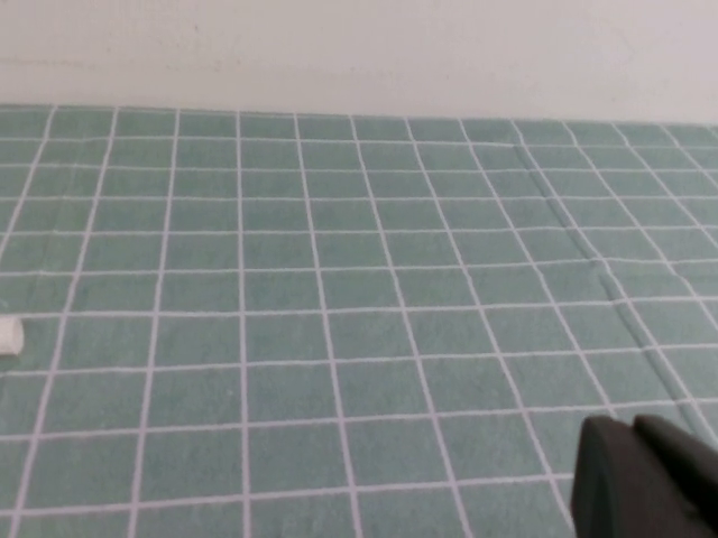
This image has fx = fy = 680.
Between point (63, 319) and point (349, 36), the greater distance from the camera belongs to point (349, 36).
